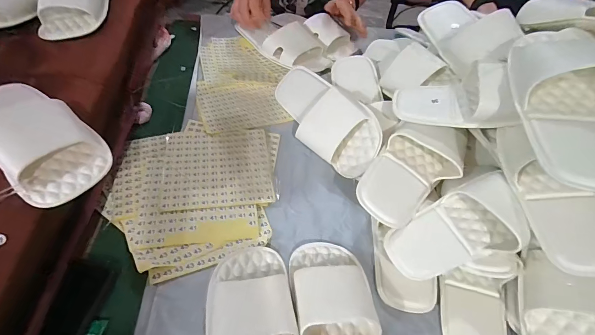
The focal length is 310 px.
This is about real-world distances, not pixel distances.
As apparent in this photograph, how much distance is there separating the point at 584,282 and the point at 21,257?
0.606m

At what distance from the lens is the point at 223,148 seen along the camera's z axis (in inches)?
21.28

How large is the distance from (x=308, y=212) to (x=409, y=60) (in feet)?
1.060

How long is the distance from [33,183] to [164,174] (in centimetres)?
16.8

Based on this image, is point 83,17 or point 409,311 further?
point 83,17

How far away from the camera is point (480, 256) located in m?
0.395

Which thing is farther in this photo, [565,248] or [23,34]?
[23,34]

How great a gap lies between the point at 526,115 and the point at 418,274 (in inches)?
9.47

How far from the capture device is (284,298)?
35.5cm

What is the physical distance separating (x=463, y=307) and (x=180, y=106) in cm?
56.8

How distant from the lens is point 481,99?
1.443ft

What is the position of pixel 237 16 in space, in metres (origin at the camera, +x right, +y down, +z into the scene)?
(-0.137, -0.343, 0.708)

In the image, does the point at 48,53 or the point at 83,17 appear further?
the point at 83,17

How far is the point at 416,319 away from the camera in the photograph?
1.322 ft

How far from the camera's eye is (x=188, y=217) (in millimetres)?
448

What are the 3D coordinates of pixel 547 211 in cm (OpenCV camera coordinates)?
(30.2, 5.3, 37.5)

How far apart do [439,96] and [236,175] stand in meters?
0.347

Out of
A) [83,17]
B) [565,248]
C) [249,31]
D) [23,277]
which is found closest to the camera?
[23,277]

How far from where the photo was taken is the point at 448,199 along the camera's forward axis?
0.438 metres

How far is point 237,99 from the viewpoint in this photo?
0.629 metres

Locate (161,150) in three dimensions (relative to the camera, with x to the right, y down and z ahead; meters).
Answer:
(-0.226, -0.028, 0.520)

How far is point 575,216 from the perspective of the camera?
1.190ft

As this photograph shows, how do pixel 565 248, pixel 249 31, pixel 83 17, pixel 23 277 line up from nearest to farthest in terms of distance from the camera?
1. pixel 23 277
2. pixel 565 248
3. pixel 83 17
4. pixel 249 31
